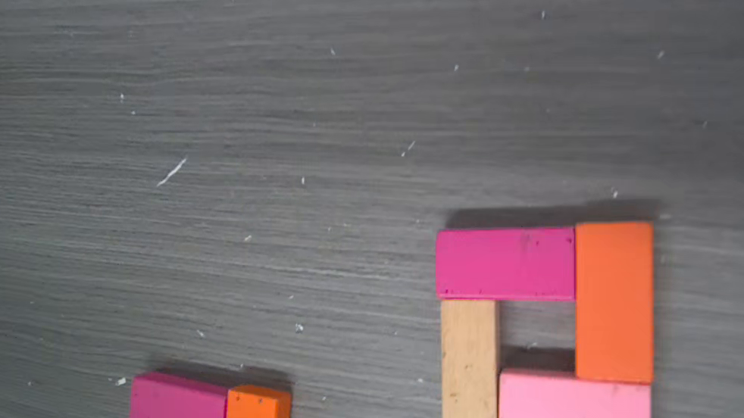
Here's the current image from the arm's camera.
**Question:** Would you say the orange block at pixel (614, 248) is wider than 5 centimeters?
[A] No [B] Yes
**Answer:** [A] No

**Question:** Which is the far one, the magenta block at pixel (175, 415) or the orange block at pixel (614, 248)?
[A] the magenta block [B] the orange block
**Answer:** [A] the magenta block

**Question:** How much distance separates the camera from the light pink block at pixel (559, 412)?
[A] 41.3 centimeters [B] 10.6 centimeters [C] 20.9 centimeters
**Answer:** [C] 20.9 centimeters

